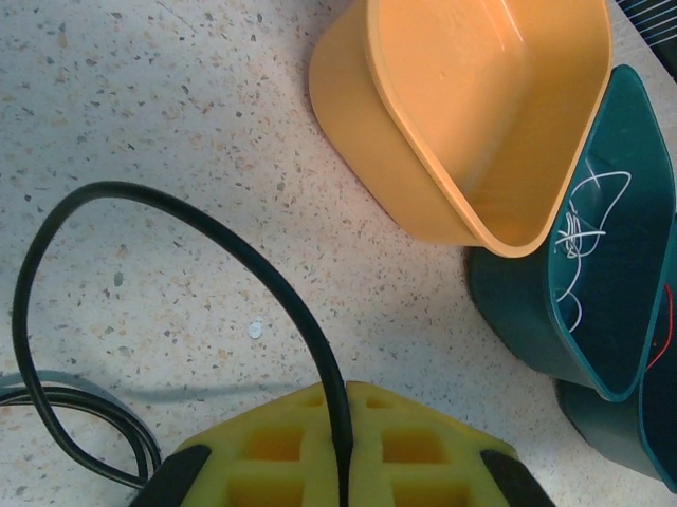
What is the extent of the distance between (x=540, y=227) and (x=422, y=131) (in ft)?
0.31

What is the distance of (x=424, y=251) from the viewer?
26.7 cm

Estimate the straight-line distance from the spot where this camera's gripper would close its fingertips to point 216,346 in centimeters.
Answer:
10.6

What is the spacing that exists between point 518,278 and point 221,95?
0.638ft

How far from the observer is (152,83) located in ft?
0.56

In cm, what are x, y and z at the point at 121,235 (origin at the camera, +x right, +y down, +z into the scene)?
(-8.6, -0.7, 16.2)

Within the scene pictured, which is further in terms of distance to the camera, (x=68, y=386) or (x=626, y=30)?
(x=626, y=30)

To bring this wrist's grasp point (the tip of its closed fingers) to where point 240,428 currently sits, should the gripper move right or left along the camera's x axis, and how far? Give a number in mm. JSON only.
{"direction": "left", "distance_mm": 18}

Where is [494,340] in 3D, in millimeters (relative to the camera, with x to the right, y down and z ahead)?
(118, 66, 309)

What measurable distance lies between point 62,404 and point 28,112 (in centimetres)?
10.5

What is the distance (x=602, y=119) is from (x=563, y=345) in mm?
235

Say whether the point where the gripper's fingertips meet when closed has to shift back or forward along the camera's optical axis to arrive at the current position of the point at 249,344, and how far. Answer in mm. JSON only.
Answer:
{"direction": "forward", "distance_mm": 99}

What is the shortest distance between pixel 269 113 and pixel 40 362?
0.14 m

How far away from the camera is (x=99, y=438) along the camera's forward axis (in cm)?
15.4

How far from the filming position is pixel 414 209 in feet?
0.71

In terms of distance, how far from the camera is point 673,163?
1.941ft

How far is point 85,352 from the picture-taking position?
0.502 ft

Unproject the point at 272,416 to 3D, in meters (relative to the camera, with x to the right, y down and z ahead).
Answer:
(-0.012, 0.029, 0.073)

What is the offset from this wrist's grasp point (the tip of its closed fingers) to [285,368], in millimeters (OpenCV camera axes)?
(-28, 23, 110)

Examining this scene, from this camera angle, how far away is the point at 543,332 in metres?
0.25

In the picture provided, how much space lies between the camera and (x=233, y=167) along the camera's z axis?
19.1 cm

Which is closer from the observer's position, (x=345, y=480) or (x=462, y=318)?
(x=345, y=480)

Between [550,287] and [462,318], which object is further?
[462,318]

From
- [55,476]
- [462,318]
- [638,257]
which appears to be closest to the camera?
[55,476]

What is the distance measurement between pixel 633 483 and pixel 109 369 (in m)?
0.55

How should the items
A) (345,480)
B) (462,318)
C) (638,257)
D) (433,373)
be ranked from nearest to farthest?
(345,480) → (433,373) → (462,318) → (638,257)

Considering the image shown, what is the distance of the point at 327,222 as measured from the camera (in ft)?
0.73
